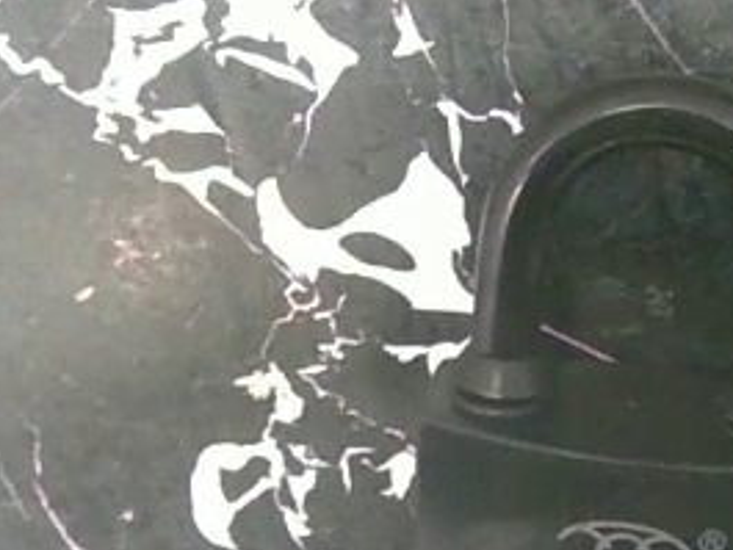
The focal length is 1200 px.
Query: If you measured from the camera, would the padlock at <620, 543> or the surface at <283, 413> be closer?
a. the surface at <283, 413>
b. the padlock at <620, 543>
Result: b
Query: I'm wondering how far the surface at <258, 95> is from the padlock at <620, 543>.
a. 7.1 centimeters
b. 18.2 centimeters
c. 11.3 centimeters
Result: a
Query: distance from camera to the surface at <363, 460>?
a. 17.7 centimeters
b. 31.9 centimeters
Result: a
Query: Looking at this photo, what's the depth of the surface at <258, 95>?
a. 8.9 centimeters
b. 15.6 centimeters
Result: b
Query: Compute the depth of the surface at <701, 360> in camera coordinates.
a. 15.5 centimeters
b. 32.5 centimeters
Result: a
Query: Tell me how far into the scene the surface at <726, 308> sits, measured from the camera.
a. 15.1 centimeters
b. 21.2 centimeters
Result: a
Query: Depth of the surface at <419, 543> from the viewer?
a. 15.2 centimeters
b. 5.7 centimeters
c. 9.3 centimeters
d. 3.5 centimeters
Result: a
